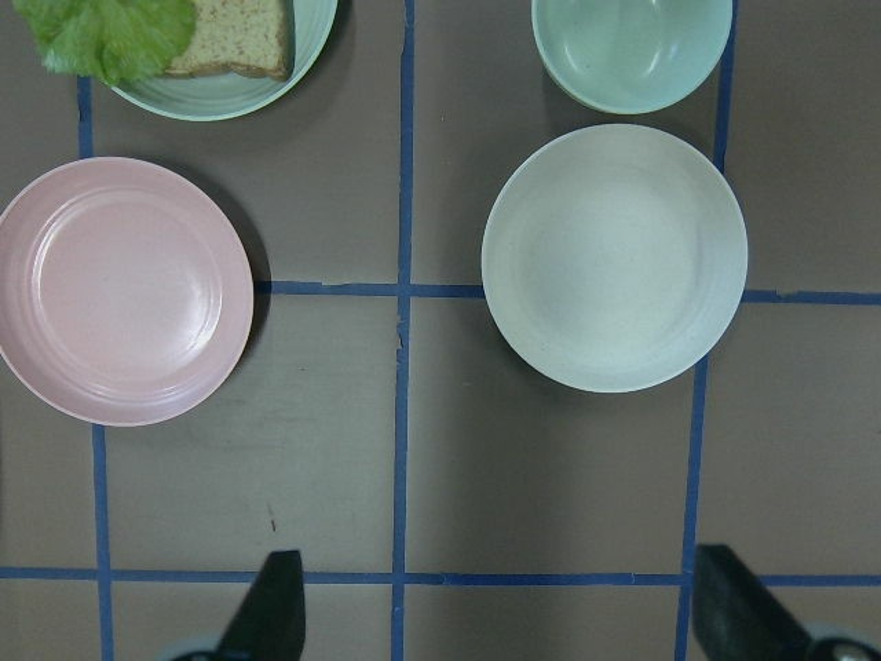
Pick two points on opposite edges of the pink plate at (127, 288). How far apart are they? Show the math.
True size ≈ 20.0 cm
Edge pixels: (126, 159), (126, 424)
Size in pixels = 424 - 159 = 265 px
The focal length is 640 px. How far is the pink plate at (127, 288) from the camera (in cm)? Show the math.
Distance = focal length * true size / size in pixels = 640 * 20.0 / 265 = 48.3 cm
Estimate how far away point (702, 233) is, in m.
0.493
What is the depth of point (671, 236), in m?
0.497
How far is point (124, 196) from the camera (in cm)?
48.2
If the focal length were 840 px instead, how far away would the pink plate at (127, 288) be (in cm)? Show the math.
Distance = focal length * true size / size in pixels = 840 * 20.0 / 265 = 63.4 cm
